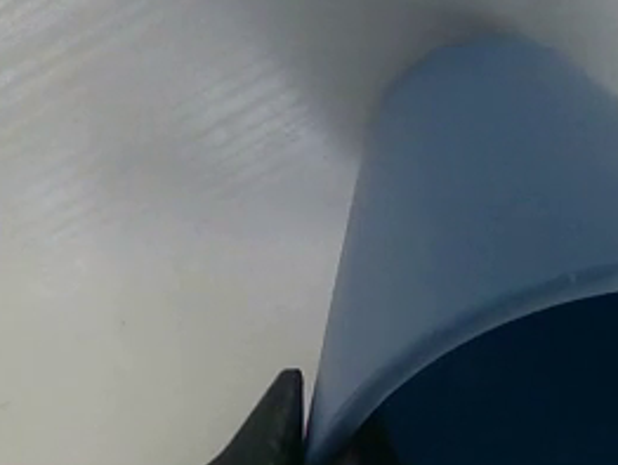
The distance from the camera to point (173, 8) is 210 mm.
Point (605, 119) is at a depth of 163 mm.
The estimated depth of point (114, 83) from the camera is 218 mm.
